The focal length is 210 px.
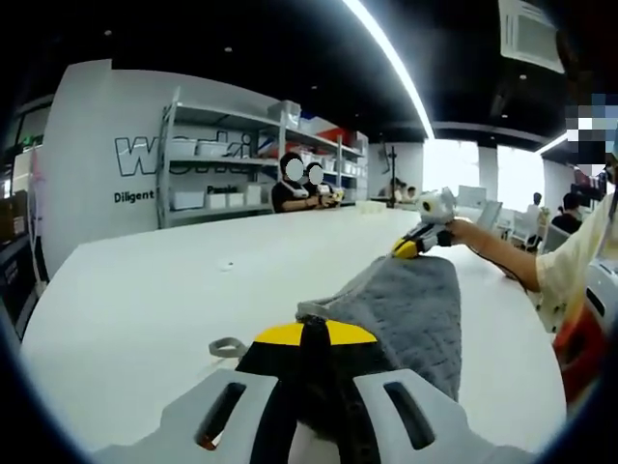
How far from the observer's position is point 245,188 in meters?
2.609

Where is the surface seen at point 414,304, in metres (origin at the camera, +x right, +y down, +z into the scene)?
(0.126, 0.090, 0.221)

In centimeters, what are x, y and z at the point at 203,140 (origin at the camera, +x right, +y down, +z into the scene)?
(-145.3, -121.4, 224.4)

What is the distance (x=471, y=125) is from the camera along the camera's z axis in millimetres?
3522

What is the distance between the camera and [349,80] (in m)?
2.728

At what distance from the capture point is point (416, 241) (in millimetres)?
374

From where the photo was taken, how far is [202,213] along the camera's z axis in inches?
80.39

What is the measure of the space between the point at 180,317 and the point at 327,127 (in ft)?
16.366

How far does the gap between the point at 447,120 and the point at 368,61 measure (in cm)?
314.6

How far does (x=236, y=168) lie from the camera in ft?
9.002

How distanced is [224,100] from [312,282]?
10.240ft

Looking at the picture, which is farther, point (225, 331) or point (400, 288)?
point (400, 288)

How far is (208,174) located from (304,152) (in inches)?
60.44

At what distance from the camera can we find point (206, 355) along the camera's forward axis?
0.512 feet

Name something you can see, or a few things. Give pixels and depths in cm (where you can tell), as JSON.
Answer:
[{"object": "long light strip", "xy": [394, 61]}, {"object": "grey towel", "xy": [410, 309], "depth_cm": 21.2}, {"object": "cream sleeve", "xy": [579, 256]}]

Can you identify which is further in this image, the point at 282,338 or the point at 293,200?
the point at 293,200

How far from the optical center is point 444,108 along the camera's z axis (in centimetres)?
328.4

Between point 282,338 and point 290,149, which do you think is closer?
point 282,338
